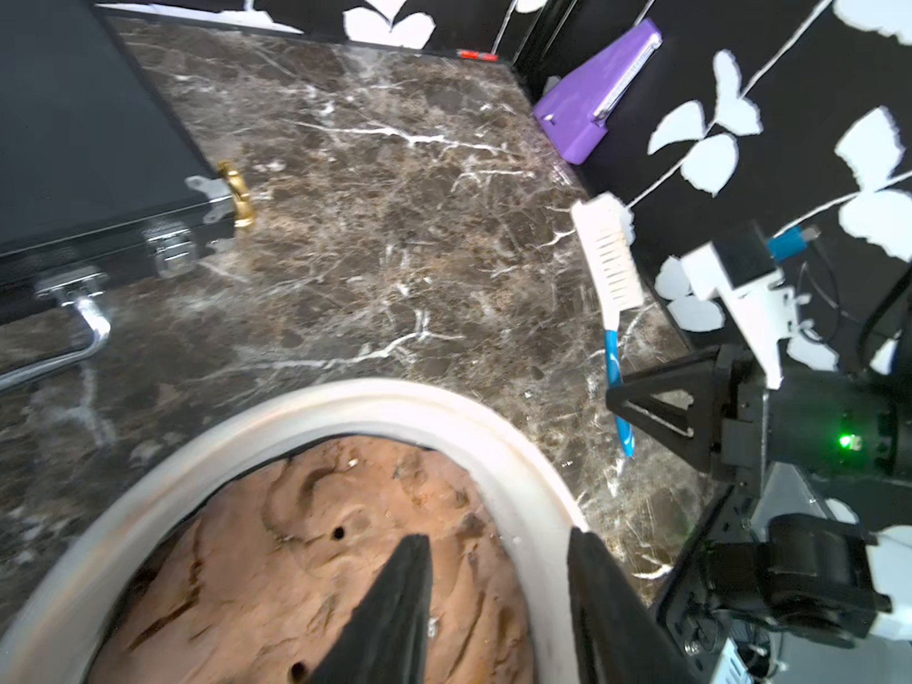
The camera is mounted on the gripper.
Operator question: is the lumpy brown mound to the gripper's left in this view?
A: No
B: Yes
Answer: B: Yes
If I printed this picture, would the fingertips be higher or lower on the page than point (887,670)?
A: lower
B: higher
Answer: B: higher
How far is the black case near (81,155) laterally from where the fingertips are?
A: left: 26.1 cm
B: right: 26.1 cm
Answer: A: left: 26.1 cm
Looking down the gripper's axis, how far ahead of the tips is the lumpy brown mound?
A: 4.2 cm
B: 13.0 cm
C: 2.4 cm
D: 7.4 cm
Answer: A: 4.2 cm
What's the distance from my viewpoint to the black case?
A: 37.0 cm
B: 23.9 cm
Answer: B: 23.9 cm
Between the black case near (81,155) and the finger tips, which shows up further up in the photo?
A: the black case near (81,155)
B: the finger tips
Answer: A: the black case near (81,155)
